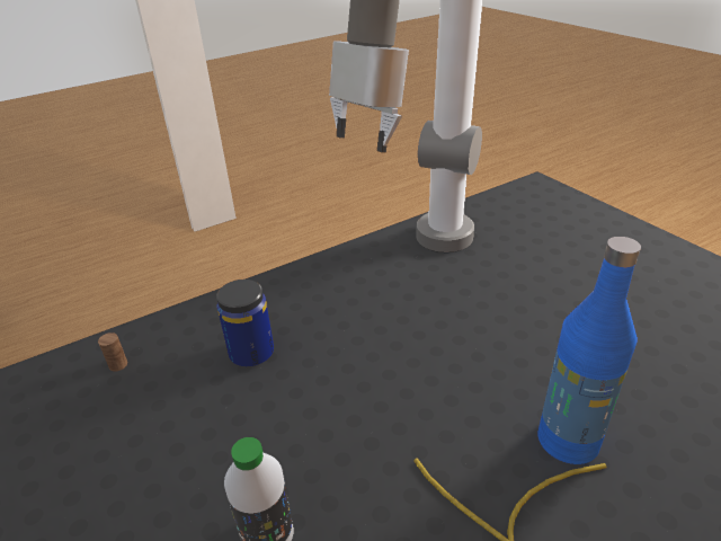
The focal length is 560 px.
less depth (the bottle located at (257, 494) vs the cylinder located at (113, 352)) = bottle
less depth (pixel (542, 438) vs pixel (448, 374)) = pixel (542, 438)
less depth (pixel (432, 386) vs pixel (464, 234)) = pixel (432, 386)
less depth (the jar located at (245, 322) vs pixel (264, 508)) = pixel (264, 508)
pixel (391, 479) depth estimate (inches) = 27
the bottle located at (257, 494) ↔ the cylinder located at (113, 352) distance (inches) = 16
